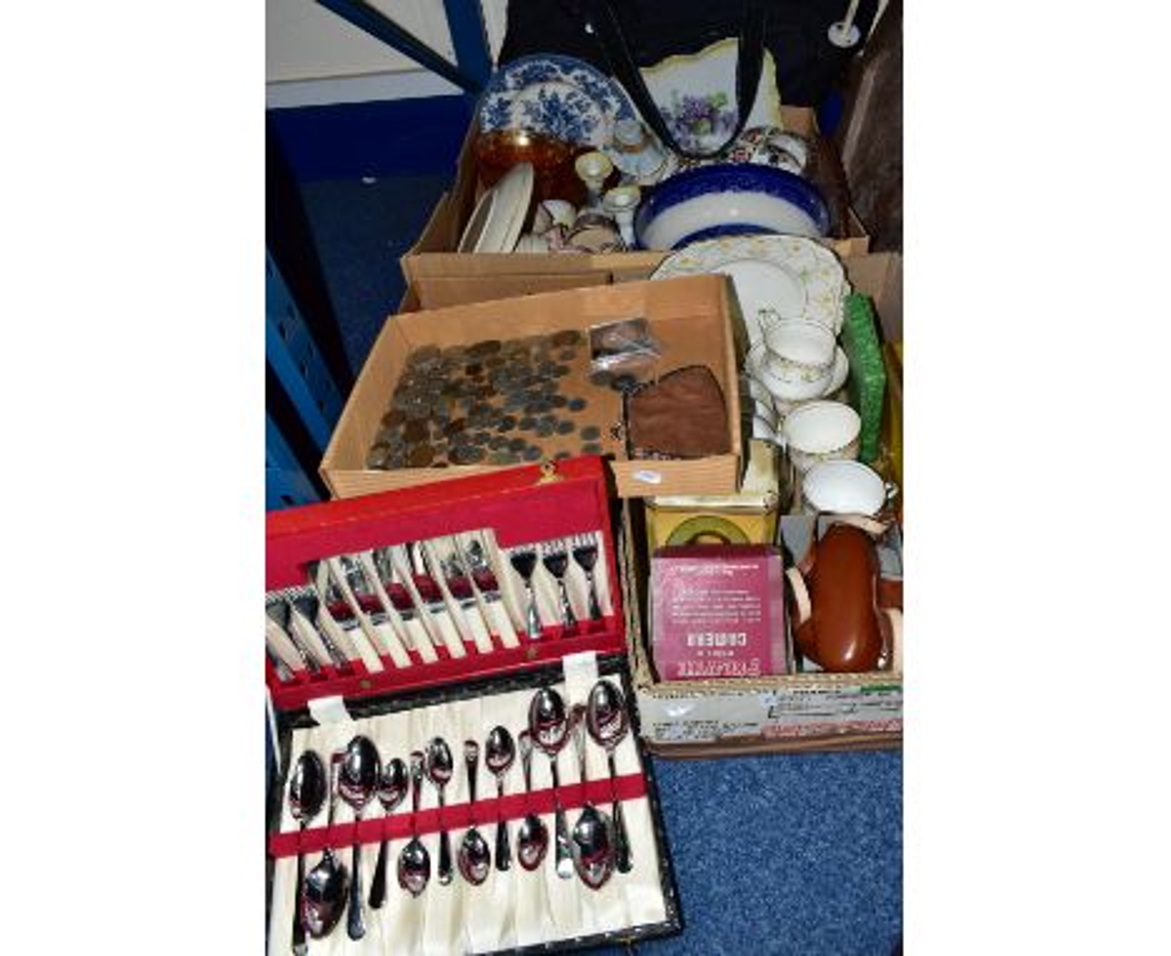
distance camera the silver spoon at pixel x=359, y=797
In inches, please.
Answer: about 41.9 in
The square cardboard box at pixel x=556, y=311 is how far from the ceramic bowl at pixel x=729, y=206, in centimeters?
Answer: about 26.3 cm
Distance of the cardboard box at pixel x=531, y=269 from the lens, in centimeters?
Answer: about 134.4 cm
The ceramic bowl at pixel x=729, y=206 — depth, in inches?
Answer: about 55.0 in
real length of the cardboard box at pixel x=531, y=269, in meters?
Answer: about 0.490 m
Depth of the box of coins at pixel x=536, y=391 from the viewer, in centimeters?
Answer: about 121.9 cm
